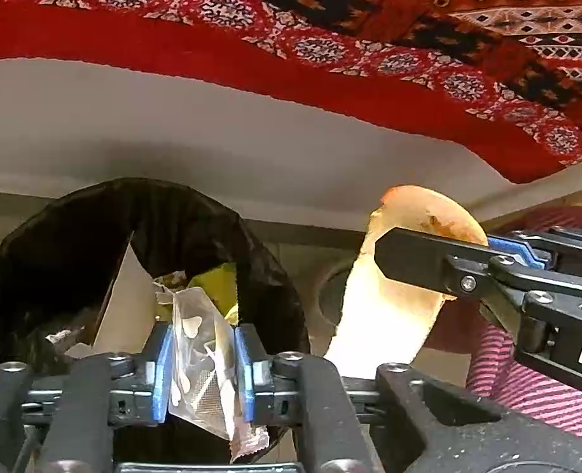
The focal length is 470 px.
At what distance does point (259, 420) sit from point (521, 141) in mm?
313

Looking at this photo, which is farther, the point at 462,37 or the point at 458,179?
the point at 458,179

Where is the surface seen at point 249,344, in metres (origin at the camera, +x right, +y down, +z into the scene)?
(-0.011, 0.029, 0.126)

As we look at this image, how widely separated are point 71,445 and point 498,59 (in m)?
0.286

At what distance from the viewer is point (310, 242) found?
68.9cm

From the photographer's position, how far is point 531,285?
12.4cm

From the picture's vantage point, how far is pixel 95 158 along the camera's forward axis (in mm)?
445

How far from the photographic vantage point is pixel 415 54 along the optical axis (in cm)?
25.6

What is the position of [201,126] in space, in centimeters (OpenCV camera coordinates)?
(-7.7, -9.7, 40.6)

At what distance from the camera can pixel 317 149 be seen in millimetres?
469

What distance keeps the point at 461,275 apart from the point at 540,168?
27.6 cm

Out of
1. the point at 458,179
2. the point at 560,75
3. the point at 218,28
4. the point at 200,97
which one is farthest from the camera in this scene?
the point at 458,179

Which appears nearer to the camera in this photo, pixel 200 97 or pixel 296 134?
pixel 200 97

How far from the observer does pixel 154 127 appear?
402 mm

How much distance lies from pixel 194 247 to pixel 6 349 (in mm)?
214

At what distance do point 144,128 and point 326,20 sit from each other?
0.237 metres

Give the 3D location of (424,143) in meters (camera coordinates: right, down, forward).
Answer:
(0.139, -0.093, 0.472)

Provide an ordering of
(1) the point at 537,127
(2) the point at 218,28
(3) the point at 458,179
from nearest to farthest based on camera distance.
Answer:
(2) the point at 218,28 → (1) the point at 537,127 → (3) the point at 458,179

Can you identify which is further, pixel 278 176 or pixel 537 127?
pixel 278 176

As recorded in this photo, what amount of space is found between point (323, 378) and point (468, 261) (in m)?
0.073

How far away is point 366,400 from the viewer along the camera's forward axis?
99 mm

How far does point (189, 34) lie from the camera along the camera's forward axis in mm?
228

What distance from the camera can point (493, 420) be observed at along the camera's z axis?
0.263 feet
